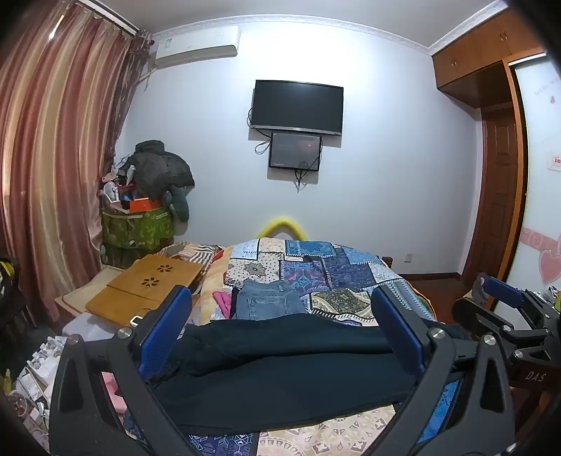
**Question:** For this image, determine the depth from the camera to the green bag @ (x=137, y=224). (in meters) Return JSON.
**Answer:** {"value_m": 1.382}

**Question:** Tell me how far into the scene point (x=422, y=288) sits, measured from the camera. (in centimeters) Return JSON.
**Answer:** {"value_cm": 174.1}

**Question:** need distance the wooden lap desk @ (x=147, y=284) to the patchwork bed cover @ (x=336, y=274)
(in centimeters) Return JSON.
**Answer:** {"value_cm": 80.4}

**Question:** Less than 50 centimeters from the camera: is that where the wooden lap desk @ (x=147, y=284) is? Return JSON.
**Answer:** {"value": false}

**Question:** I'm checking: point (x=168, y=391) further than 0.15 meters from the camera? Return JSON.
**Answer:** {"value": true}

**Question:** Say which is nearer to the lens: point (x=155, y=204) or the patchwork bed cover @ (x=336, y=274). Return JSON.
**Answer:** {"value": "patchwork bed cover @ (x=336, y=274)"}

